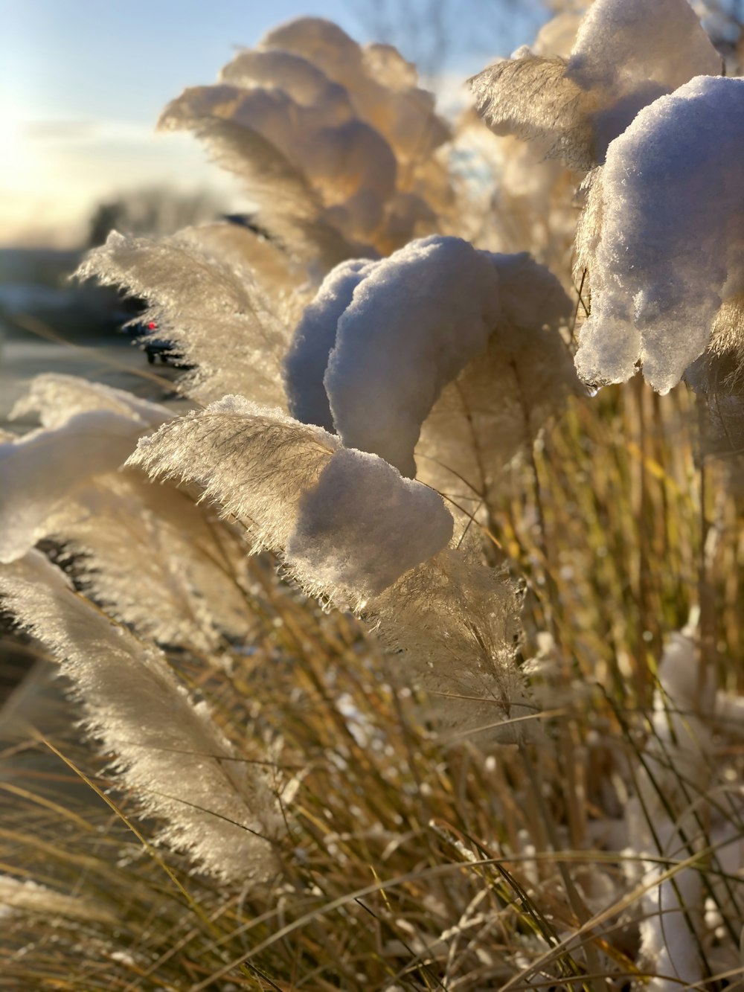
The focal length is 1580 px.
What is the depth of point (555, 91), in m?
1.209
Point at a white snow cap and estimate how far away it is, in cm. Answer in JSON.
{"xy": [394, 342], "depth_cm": 121.0}
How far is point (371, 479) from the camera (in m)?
1.063
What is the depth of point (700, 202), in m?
1.011
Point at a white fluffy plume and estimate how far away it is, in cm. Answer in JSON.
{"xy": [303, 495], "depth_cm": 106.0}
